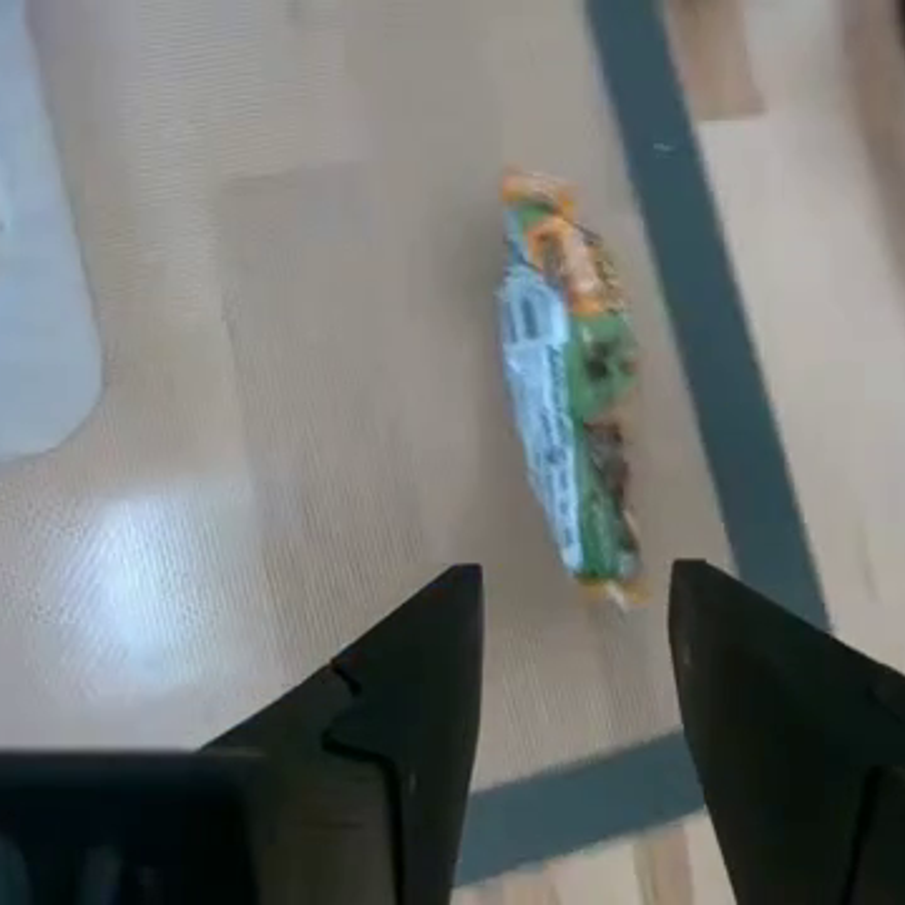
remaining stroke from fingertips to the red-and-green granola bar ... 127 mm.
